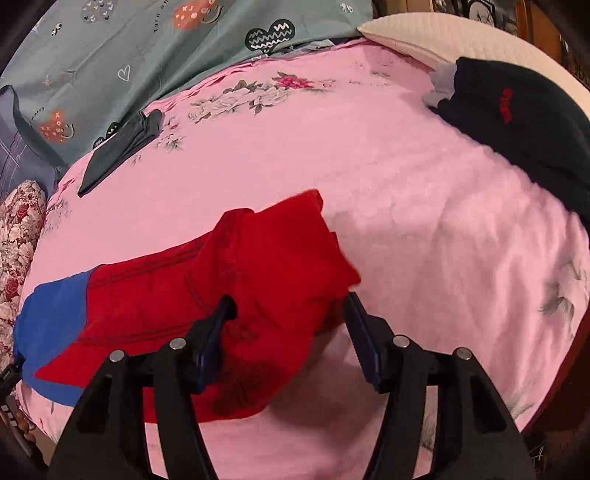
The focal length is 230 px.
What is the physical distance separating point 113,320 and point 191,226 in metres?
0.115

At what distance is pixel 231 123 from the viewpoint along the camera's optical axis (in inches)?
12.06

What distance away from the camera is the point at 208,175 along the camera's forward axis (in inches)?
9.53

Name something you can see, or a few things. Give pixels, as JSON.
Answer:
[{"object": "white pillow", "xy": [461, 37]}]

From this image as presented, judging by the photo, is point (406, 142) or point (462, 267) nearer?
point (462, 267)

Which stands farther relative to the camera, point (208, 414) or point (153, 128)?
point (153, 128)

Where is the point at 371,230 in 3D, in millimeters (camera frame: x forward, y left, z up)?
(154, -56, 8)

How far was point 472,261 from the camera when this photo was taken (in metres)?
0.119

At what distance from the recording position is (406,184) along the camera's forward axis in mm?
174

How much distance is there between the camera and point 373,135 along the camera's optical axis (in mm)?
231

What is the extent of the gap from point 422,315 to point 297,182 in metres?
0.150

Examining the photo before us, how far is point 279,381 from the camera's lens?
97 mm

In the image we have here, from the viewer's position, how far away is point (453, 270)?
0.394ft

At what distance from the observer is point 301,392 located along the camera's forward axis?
10.3cm

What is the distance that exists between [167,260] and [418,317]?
0.178m

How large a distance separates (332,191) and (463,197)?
11.8 centimetres

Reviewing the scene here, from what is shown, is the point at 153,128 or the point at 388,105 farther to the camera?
the point at 153,128

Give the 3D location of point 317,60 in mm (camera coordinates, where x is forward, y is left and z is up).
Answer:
(426, -61, 443)
